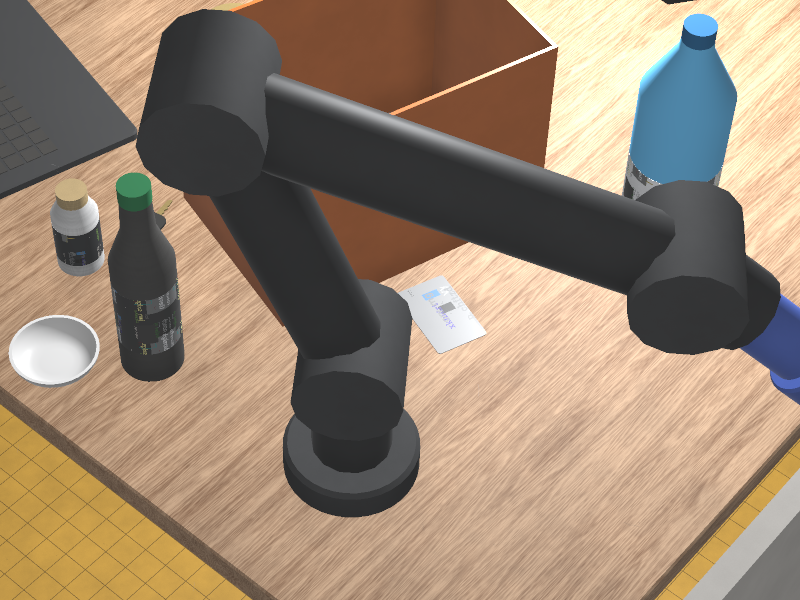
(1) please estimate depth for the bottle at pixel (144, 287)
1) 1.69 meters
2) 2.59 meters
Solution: 1) 1.69 meters
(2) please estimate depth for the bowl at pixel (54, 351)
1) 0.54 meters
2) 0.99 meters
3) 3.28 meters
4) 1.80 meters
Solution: 4) 1.80 meters
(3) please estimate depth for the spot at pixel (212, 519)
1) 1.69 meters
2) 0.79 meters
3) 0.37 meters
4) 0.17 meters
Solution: 1) 1.69 meters
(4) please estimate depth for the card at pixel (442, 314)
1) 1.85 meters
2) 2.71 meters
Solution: 1) 1.85 meters
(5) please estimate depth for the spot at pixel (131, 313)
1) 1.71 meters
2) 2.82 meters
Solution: 1) 1.71 meters
